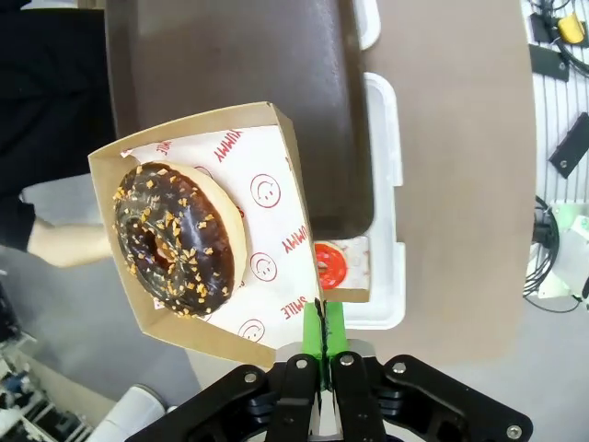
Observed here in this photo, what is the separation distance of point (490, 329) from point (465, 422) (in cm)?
63.4

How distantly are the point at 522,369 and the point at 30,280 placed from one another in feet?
13.317

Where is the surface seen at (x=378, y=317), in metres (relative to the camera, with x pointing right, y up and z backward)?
(0.162, -0.176, -0.608)

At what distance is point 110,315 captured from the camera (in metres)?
2.328

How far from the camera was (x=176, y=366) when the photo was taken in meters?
2.297

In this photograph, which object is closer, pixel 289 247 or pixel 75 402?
pixel 289 247

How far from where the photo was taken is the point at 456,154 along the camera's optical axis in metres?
0.490

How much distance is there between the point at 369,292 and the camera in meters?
0.602

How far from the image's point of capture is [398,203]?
0.546m

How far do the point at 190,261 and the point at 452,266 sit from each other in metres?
0.530

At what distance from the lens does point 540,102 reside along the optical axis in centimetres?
52.7

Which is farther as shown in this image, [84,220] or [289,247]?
[84,220]

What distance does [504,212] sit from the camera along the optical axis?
1.627ft

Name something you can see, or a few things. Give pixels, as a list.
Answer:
- donut box (210, 338)

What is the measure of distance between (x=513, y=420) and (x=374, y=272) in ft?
1.768

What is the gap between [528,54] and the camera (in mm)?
393

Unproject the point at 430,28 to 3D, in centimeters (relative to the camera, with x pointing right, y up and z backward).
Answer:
(21.4, 30.9, -43.0)

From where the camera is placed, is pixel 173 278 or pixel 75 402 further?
pixel 75 402
